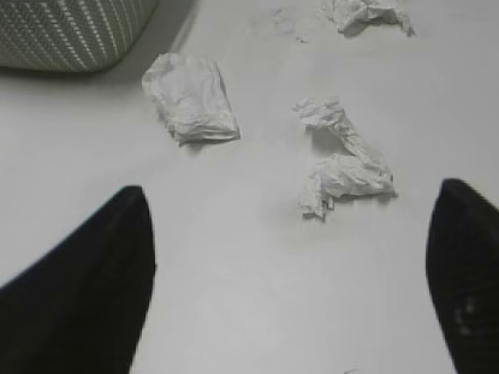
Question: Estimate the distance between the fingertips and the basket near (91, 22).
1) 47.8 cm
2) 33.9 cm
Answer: 2) 33.9 cm

